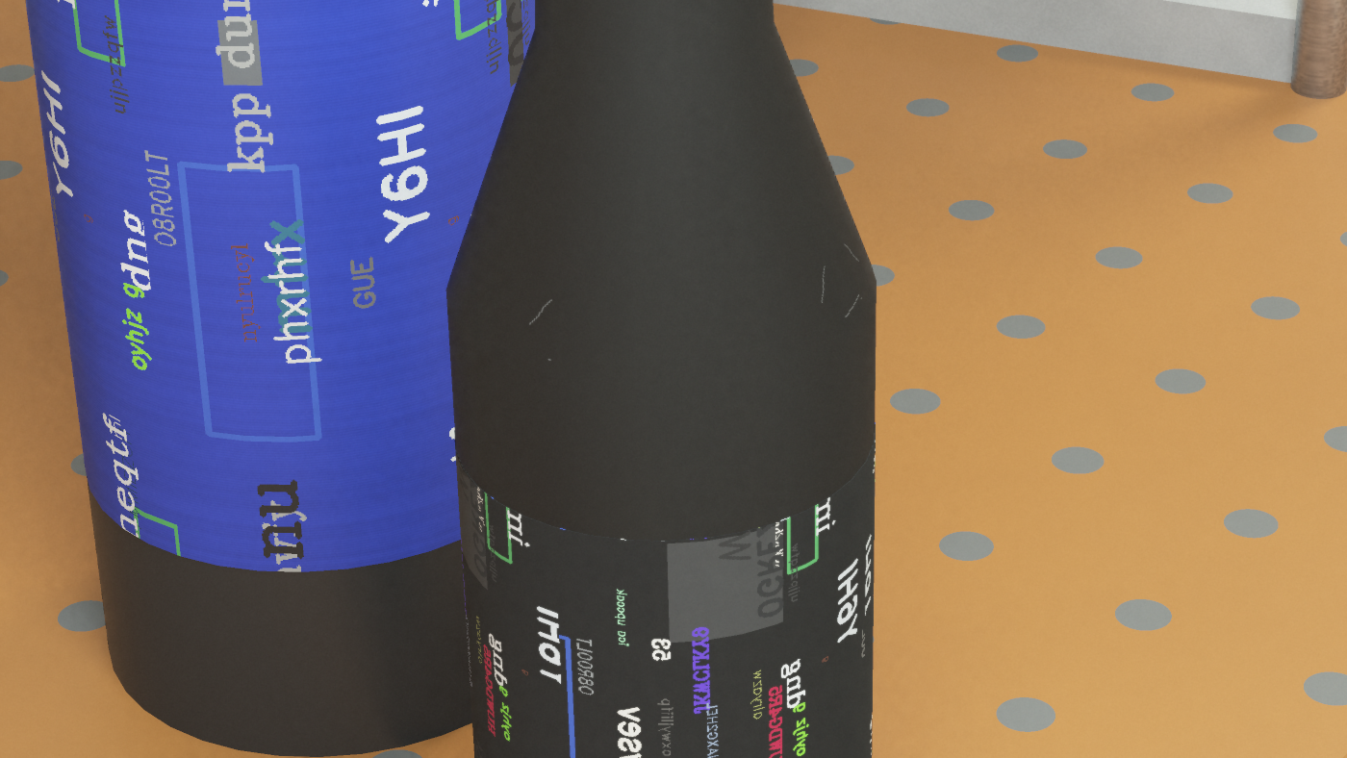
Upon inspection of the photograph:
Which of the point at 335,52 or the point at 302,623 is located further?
the point at 302,623

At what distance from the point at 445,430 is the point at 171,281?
0.181 feet

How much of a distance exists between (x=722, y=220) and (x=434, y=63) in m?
0.122

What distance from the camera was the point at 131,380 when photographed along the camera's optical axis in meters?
0.572

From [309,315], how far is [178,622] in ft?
0.237

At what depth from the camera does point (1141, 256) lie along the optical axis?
2.500 ft

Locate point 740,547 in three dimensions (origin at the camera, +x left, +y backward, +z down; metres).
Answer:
(-0.009, -0.450, 0.023)

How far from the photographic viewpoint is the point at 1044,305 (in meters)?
0.743

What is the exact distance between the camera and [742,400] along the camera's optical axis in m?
0.439

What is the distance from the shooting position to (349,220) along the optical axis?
0.548m

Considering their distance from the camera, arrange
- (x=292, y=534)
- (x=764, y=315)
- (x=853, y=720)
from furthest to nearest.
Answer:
1. (x=292, y=534)
2. (x=853, y=720)
3. (x=764, y=315)

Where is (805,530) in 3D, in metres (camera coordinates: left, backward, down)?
(-0.018, -0.455, 0.021)

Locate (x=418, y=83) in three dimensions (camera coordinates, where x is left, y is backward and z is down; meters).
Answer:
(0.042, -0.543, -0.048)

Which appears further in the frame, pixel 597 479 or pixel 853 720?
pixel 853 720

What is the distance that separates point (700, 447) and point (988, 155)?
381 millimetres

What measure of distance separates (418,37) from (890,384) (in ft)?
0.667

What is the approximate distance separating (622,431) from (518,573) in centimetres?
3.2

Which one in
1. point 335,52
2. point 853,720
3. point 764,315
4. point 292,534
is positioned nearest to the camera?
point 764,315

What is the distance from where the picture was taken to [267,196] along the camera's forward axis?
544 mm

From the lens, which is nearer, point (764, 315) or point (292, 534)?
point (764, 315)

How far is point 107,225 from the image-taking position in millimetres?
559

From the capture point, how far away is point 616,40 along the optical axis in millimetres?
427

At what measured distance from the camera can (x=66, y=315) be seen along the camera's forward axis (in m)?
0.591
